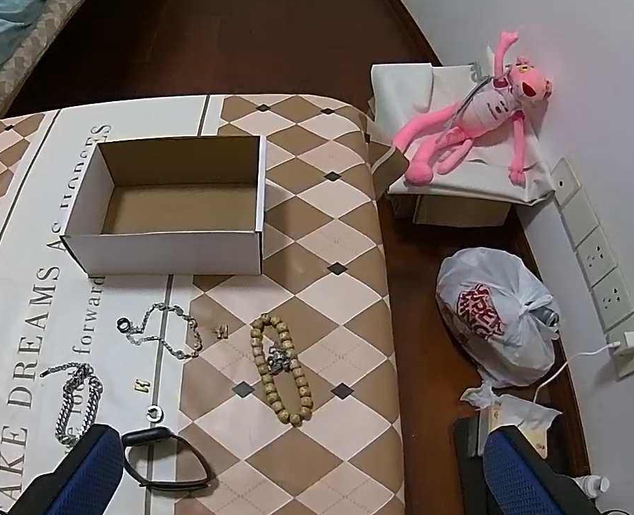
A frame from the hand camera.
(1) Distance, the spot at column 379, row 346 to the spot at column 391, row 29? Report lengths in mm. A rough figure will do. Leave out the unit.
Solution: 1621
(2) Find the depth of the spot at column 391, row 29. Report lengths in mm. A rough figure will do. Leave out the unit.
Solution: 1607
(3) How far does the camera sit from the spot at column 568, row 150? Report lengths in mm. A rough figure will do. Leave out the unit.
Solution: 756
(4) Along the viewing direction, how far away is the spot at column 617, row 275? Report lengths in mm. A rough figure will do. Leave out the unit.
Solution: 638
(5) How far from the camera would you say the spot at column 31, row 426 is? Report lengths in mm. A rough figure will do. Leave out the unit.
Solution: 306
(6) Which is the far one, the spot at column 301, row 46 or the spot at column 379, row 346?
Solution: spot at column 301, row 46
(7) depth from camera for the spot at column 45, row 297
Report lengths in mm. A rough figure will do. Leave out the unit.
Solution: 376
